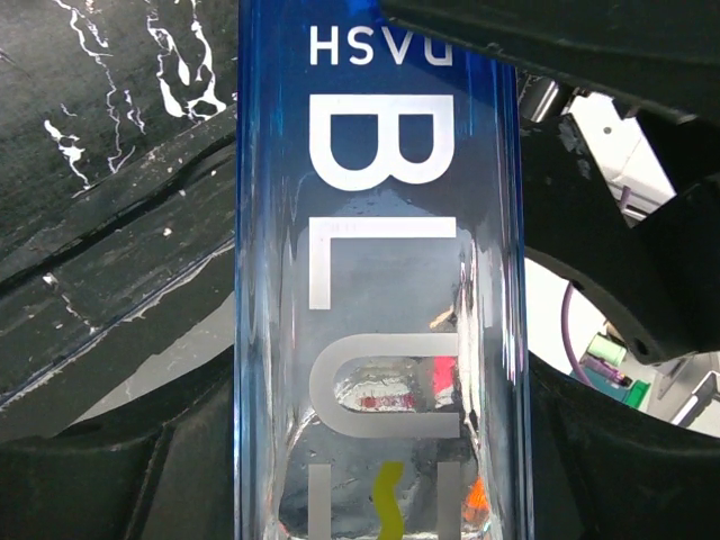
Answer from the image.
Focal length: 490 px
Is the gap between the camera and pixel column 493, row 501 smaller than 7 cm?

No.

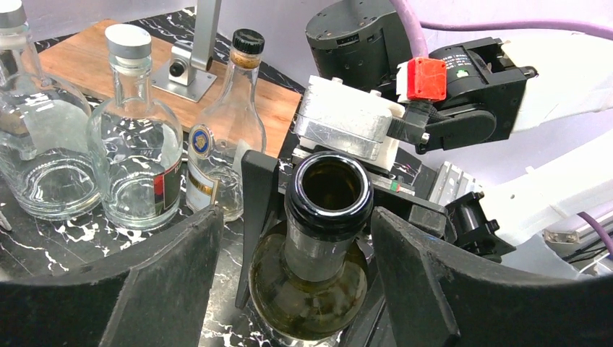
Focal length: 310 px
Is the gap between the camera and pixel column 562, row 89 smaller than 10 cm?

No.

